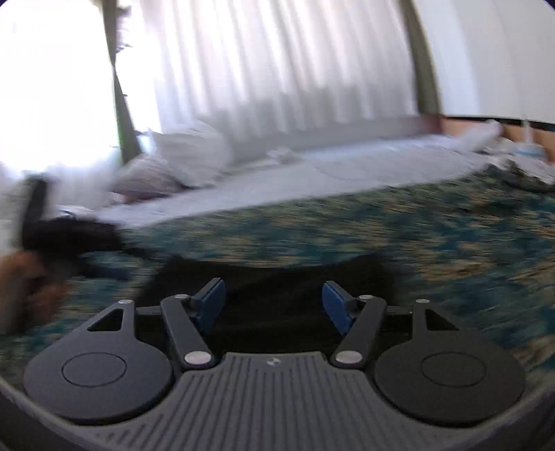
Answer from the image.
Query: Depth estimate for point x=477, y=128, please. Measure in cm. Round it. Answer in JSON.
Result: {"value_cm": 79}
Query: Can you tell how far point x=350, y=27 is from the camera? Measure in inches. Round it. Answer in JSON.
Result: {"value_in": 51}
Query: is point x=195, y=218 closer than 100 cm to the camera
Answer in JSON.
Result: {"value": true}
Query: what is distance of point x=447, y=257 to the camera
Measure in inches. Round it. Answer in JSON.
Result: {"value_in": 11}
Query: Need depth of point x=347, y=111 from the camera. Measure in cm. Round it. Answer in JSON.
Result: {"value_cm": 151}
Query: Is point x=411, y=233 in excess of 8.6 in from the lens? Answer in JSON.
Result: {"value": true}
